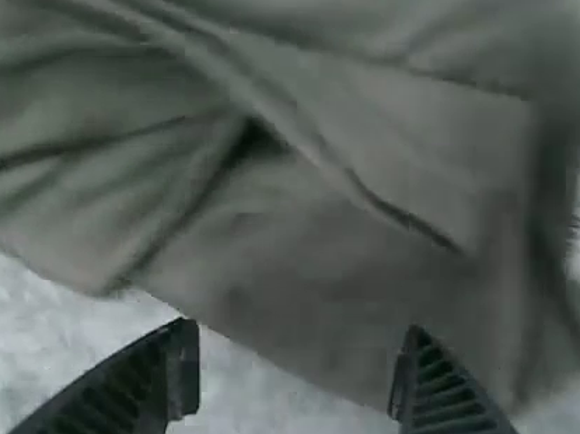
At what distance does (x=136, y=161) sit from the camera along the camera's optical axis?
0.14 meters

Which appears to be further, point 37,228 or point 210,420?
point 210,420

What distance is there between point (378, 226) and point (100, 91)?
71mm

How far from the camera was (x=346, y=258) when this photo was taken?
15.3 centimetres

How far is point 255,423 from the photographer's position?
169 millimetres

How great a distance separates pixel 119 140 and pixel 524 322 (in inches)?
4.01

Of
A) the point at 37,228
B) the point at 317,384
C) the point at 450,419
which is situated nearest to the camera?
the point at 450,419

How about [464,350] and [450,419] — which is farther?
[464,350]

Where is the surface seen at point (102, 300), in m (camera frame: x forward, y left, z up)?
(0.157, 0.048, -0.021)

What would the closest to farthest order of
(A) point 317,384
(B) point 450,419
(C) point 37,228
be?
1. (B) point 450,419
2. (C) point 37,228
3. (A) point 317,384

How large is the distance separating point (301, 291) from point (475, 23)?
7.6 centimetres

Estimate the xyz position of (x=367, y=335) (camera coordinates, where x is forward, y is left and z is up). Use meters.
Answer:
(0.155, -0.019, -0.029)

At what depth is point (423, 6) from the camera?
153 millimetres

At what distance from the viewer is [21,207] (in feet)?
0.45

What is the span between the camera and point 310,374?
162 mm

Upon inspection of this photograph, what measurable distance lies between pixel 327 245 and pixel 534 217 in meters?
0.05

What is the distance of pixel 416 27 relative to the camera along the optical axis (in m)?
0.15

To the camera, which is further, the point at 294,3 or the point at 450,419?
the point at 294,3

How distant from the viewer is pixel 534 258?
15.0cm

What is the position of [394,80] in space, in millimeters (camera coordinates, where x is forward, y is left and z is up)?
(149, -24, 32)

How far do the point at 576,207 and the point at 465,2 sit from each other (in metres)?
0.05

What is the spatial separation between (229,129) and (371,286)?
51 mm

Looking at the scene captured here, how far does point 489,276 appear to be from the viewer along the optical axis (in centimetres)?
15.1
